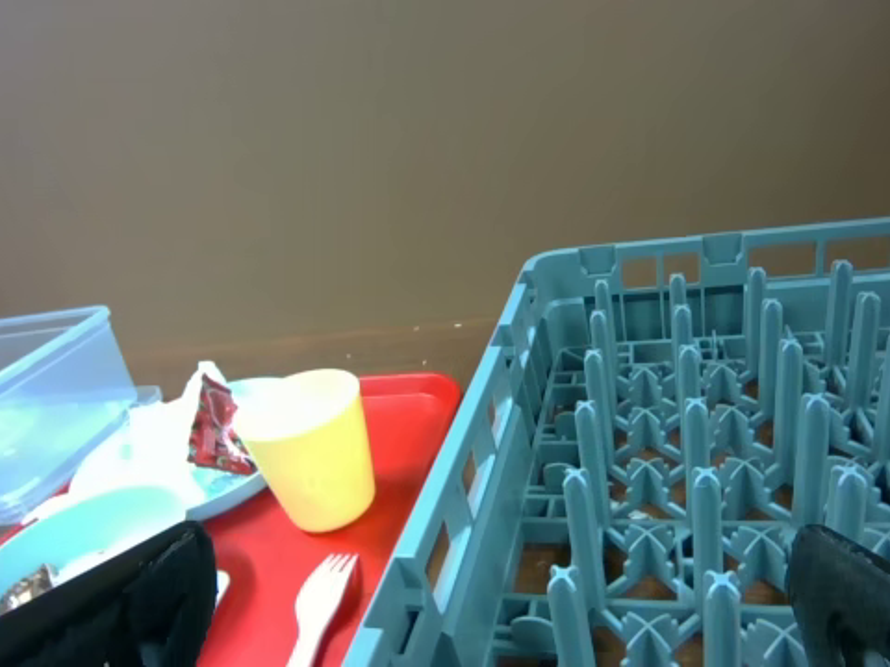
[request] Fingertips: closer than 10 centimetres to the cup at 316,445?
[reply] no
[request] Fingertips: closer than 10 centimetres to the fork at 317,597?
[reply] no
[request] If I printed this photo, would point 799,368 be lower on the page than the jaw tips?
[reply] no
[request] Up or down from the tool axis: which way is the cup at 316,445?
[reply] down
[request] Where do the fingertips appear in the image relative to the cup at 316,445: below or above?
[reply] below
